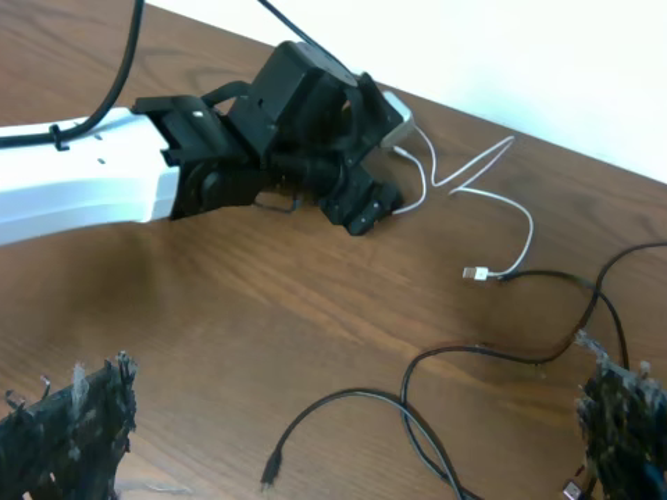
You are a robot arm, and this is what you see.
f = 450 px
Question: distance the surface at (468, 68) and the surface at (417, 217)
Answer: It's about 200 mm.

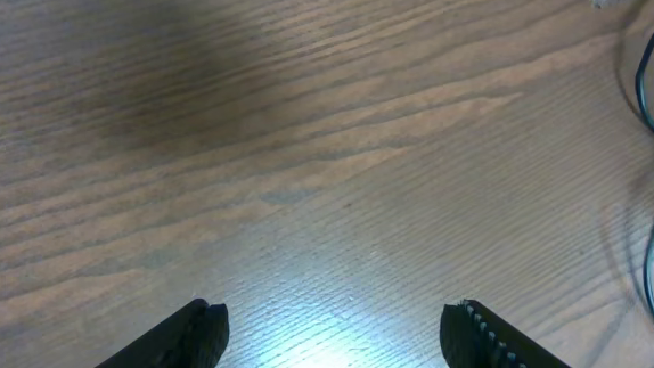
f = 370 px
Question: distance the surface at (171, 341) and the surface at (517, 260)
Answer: It's about 260 mm.

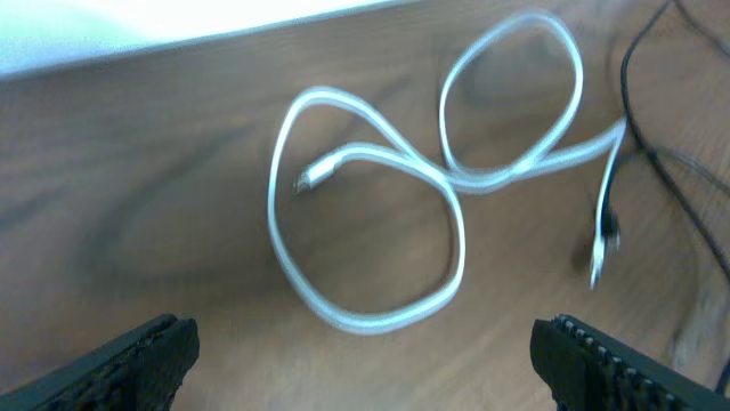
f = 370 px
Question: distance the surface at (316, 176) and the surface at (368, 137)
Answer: It's about 43 mm.

